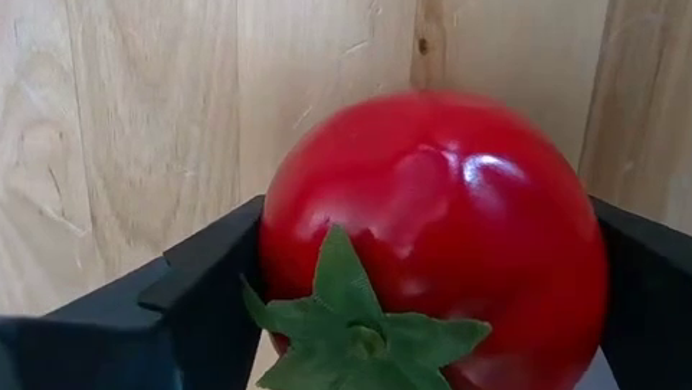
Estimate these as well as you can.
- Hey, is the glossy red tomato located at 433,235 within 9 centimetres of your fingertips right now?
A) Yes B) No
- A
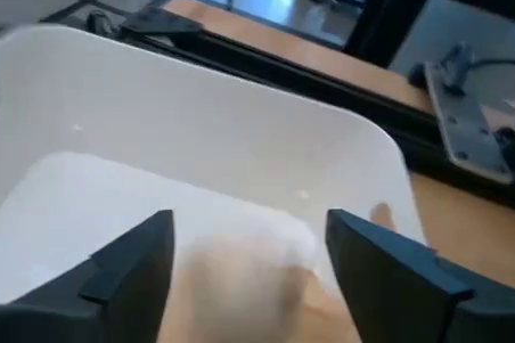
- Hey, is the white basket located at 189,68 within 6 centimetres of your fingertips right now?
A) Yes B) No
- B
